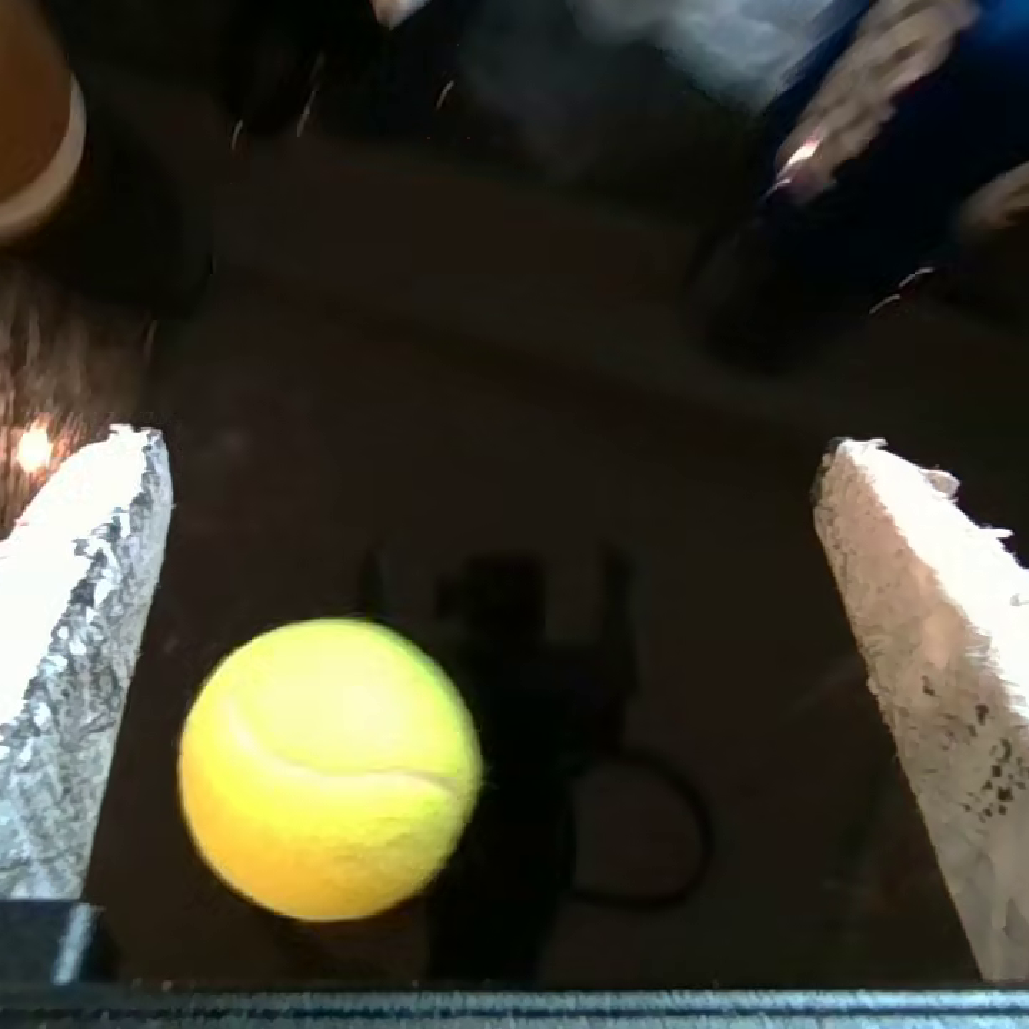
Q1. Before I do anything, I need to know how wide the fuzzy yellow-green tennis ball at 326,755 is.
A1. About 6.6cm across.

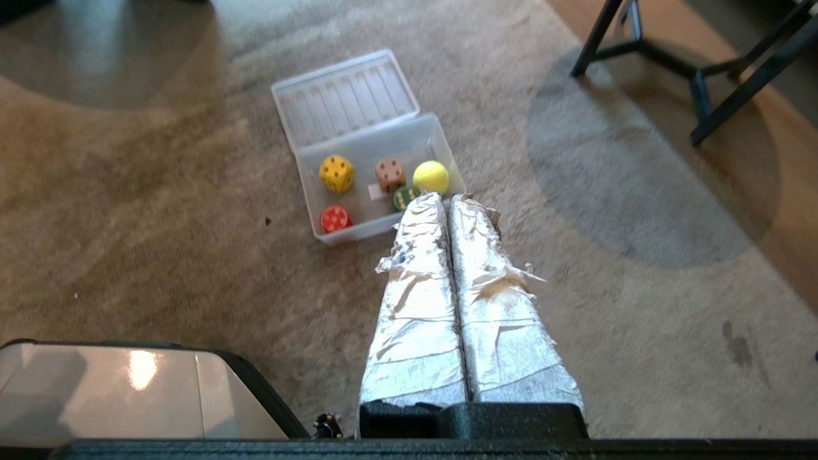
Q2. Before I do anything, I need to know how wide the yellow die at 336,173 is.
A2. About 6.6cm across.

